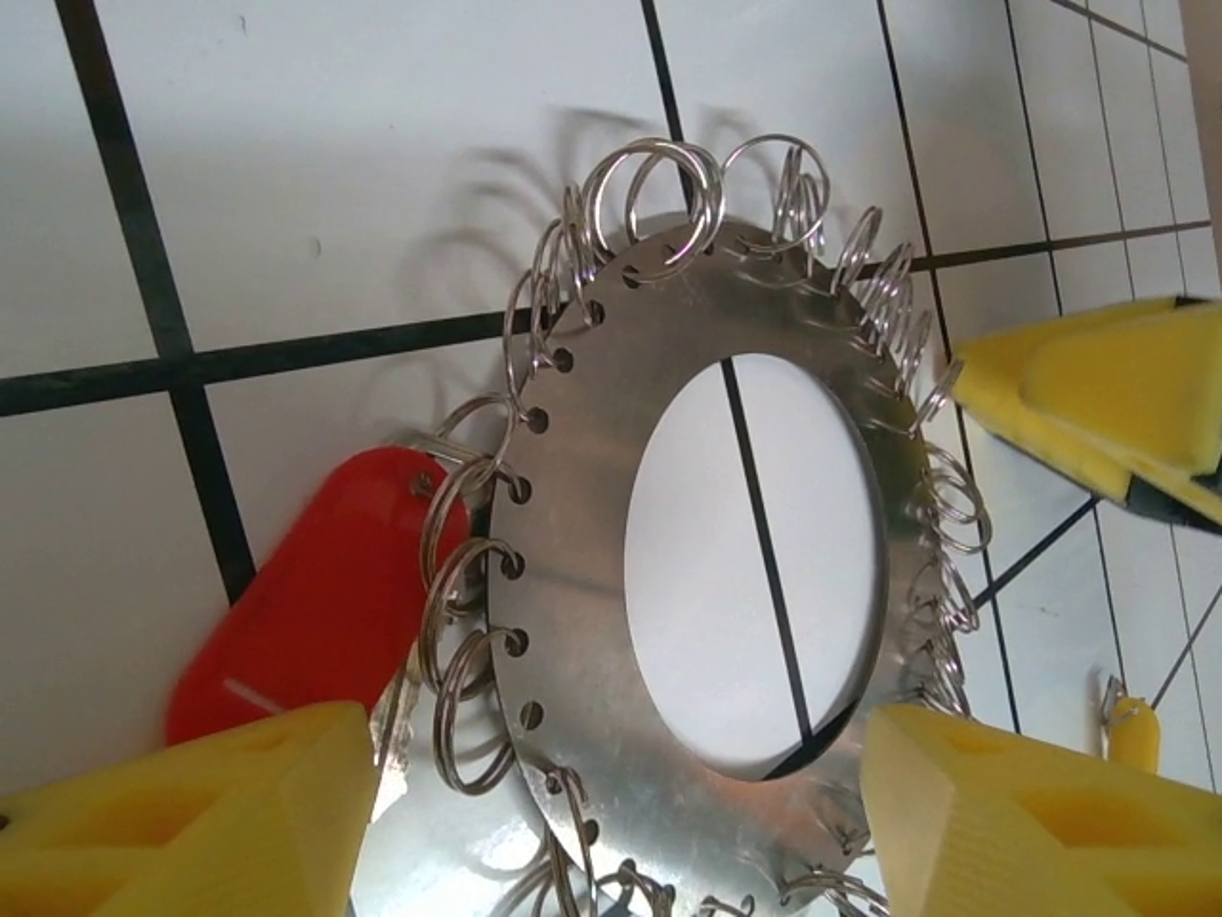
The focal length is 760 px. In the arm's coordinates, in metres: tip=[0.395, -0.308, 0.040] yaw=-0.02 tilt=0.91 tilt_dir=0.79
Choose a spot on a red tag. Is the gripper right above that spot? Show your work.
Red tag: at (308, 612)
Where the gripper would land: (497, 709)
Error right in the picture ≈ -0.030 m
Error up in the picture ≈ 0.015 m
Picture right, in the arm's axes = (cos(yaw), sin(yaw)) = (cos(-0.02), sin(-0.02)) = (1.000, -0.020)
Picture up, in the arm's axes = (-sin(yaw), cos(yaw)) = (0.020, 1.000)
Move = error right × picture right + error up × picture up = -0.030 × (1.000, -0.020) + 0.015 × (0.020, 1.000) = (-0.030, 0.016) m
New position = tip + move = (0.395, -0.308) + (-0.030, 0.016) = (0.365, -0.292) m
Length of the move = √((-0.030)² + 0.016²) = 0.034 m
Lined up (within 0.02 m)? 0.034 ≥ 0.02, so no
